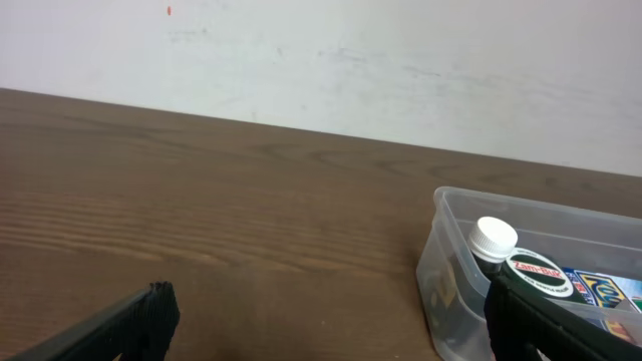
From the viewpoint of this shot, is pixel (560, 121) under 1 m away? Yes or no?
yes
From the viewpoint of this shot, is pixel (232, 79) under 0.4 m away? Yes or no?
no
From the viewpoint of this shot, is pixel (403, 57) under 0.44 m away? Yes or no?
no
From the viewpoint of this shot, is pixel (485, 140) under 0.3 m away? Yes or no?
no
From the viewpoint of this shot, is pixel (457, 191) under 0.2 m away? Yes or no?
no
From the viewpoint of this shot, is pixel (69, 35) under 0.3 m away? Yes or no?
no
